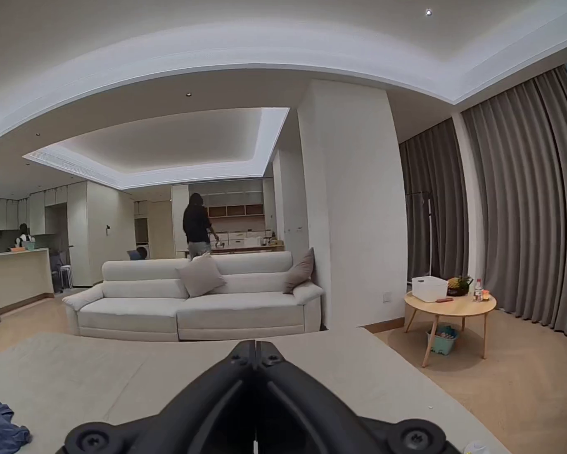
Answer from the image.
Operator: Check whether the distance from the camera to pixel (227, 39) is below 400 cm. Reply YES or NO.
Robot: YES.
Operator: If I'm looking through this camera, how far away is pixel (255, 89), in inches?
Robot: About 79.5 in.
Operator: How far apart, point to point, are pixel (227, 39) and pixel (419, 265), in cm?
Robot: About 386.1 cm.
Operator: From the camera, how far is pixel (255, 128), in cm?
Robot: About 366.4 cm.
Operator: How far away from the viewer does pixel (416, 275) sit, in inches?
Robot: About 134.7 in.
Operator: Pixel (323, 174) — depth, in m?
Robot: About 1.939 m.
